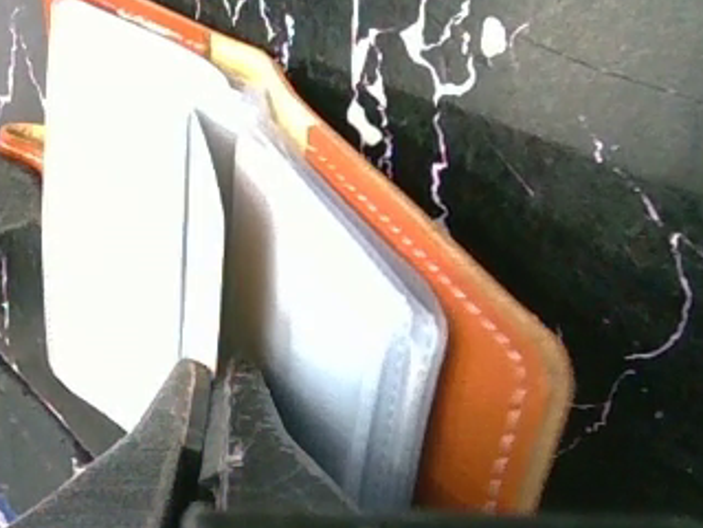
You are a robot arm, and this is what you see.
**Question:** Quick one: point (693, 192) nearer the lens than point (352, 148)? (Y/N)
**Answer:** Y

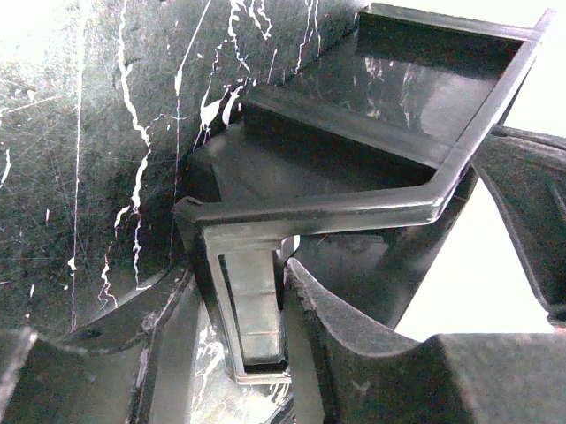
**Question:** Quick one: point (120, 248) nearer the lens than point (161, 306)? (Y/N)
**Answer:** N

